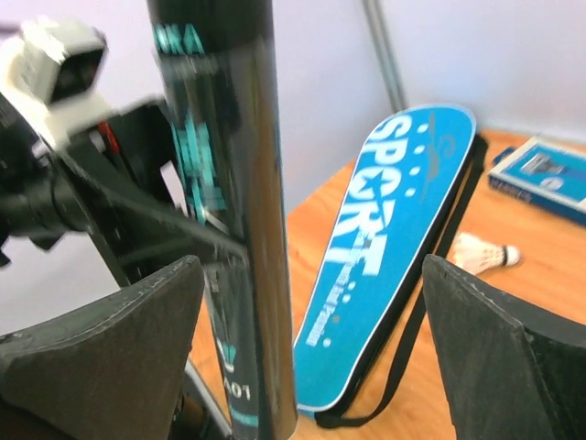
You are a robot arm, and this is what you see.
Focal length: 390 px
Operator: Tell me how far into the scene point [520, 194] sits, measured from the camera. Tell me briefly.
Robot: The depth at point [520, 194] is 59.8cm.
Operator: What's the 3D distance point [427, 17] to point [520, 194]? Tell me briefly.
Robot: The straight-line distance between point [427, 17] and point [520, 194] is 40.6cm.
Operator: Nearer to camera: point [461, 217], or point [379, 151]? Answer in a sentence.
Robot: Between point [461, 217] and point [379, 151], the one closer to the camera is point [461, 217].
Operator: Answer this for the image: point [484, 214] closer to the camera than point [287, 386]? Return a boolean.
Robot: False
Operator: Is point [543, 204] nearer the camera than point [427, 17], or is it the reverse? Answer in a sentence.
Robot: In this photo, of point [543, 204] and point [427, 17], the one closer to the camera is point [543, 204].
